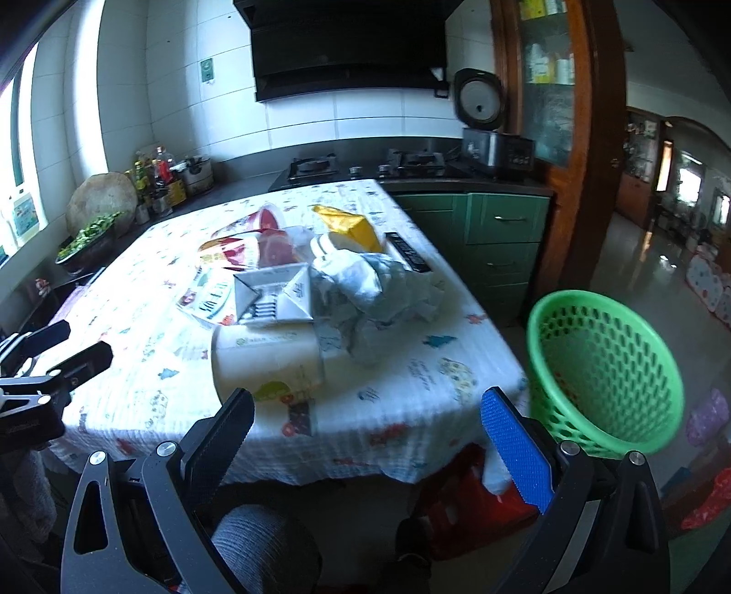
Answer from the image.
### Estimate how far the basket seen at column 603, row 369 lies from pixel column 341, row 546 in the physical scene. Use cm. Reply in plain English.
From pixel column 341, row 546 to the basket seen at column 603, row 369 it is 86.8 cm.

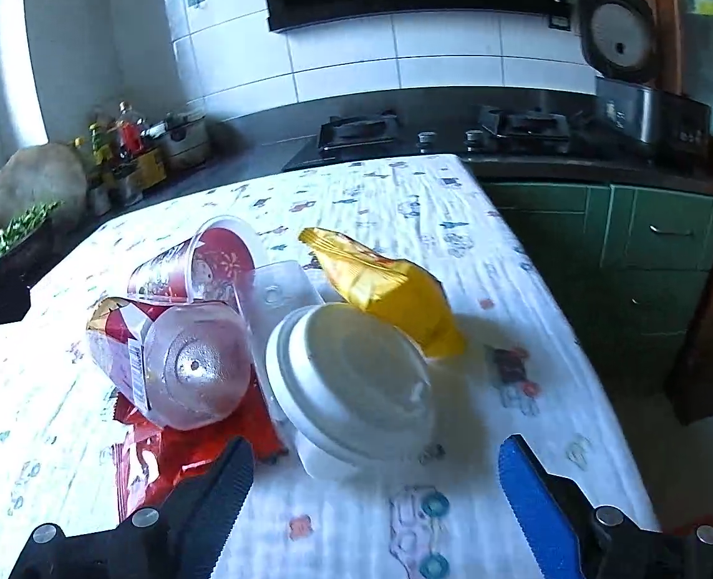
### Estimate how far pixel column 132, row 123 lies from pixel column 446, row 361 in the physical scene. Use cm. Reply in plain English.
From pixel column 446, row 361 to pixel column 132, row 123 it is 110.5 cm.

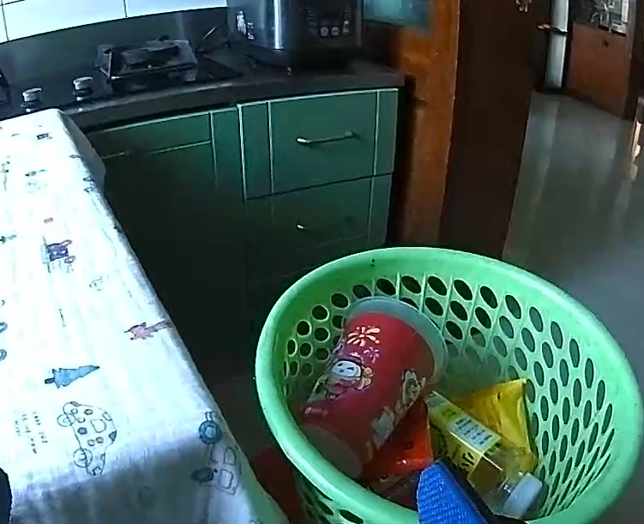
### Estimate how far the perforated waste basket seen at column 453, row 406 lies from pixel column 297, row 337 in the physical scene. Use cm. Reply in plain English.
From pixel column 297, row 337 to the perforated waste basket seen at column 453, row 406 it is 15.4 cm.

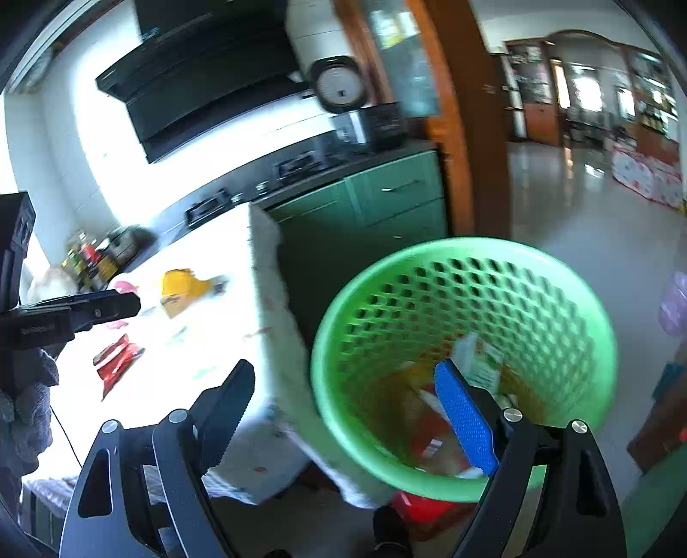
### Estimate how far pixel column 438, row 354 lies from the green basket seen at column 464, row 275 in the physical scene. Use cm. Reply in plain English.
From the green basket seen at column 464, row 275 to pixel column 438, row 354 it is 14.0 cm.

